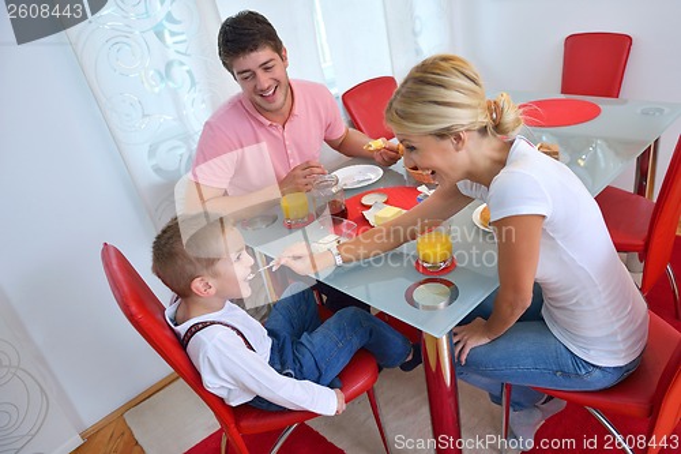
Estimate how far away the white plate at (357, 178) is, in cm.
163.6
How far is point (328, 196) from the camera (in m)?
1.432
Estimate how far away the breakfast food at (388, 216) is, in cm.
135.5
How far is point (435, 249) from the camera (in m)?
1.144
